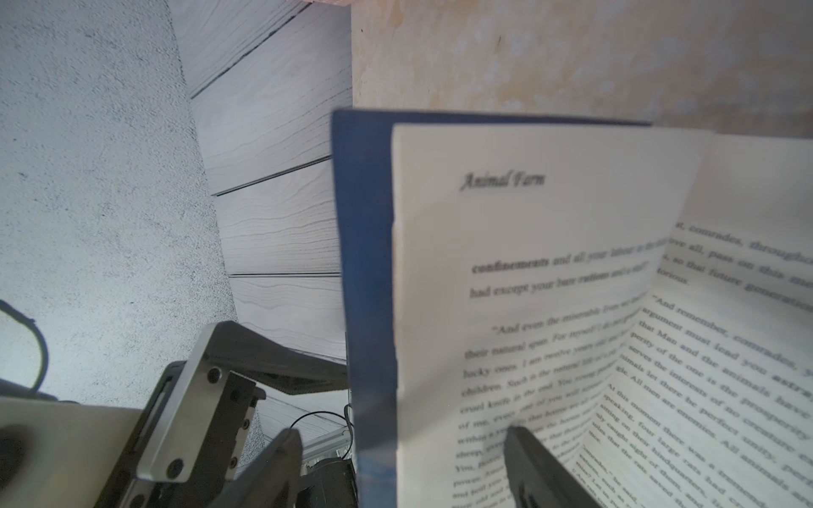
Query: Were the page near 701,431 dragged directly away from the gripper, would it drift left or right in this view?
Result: right
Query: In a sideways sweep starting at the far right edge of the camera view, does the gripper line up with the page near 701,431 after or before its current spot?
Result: before
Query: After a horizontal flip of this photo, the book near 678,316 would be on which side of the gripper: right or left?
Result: left
